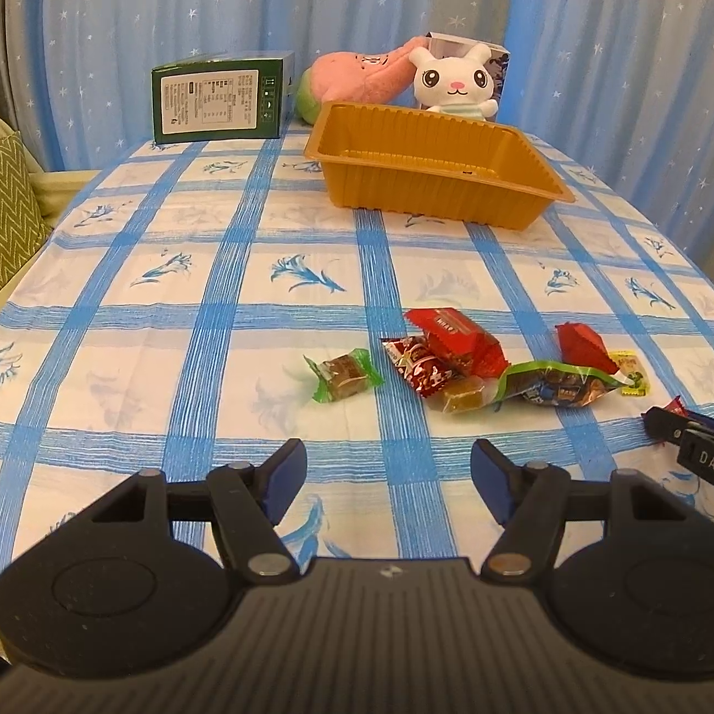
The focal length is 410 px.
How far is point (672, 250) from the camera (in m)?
0.48
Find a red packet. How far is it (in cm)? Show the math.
Position in the image: (457, 340)
Opposite edges: (441, 360), (470, 320)
Apparent size = √((470 − 441)² + (360 − 320)²) = 49 px
True size ≈ 2.8 cm
Depth = focal length × true size ÷ apparent size = 410 × 2.8 ÷ 49 = 23.4 cm
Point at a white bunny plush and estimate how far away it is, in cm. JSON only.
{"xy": [451, 85], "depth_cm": 51.0}
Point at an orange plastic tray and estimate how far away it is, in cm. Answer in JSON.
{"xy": [378, 147], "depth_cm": 50.5}
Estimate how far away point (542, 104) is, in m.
0.78
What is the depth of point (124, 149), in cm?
91.4
